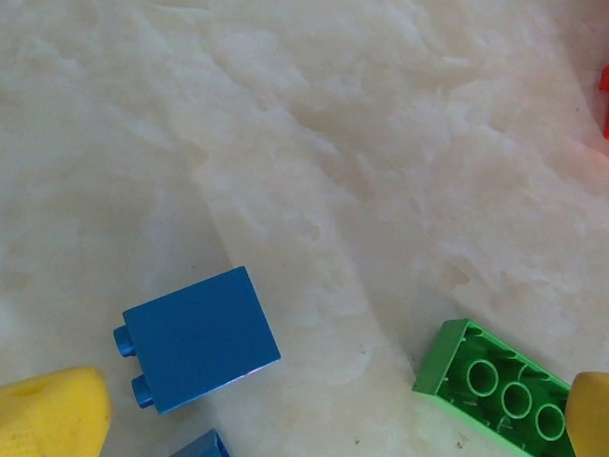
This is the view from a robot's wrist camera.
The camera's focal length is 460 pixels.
Seen through the back of a slide of this image, which side holds the green lego near [473, 374], right or left?
Answer:
left
In a pixel editor, which arrow, right or left, would you hold to drag a marker placed on the blue brick near [203, 335] over to the green lego near [473, 374]?
Answer:
right
Which way should the wrist camera pan, left or right, to bring the blue brick near [203, 335] to the middle of the image?
Answer:
left
